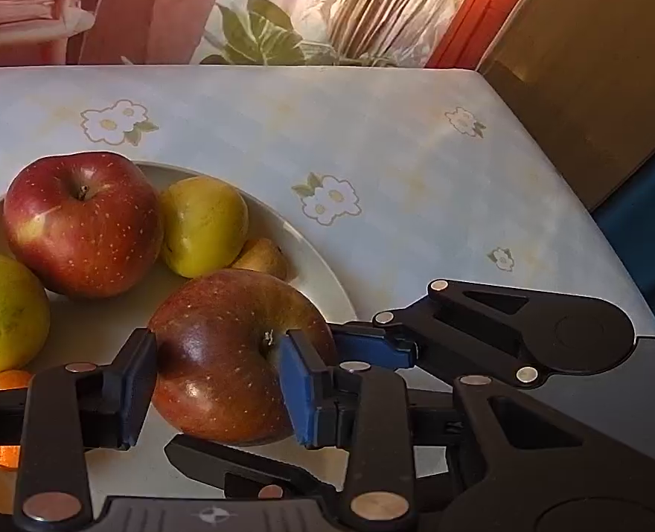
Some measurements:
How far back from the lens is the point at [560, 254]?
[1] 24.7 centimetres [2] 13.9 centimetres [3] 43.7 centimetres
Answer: [3] 43.7 centimetres
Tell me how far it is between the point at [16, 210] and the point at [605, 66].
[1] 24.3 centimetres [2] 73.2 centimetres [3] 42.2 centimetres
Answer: [2] 73.2 centimetres
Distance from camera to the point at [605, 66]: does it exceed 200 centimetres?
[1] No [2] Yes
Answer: [1] No
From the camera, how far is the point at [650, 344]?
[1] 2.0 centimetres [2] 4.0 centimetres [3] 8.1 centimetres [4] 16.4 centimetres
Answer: [4] 16.4 centimetres
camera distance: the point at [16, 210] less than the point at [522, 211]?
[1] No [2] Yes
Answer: [2] Yes
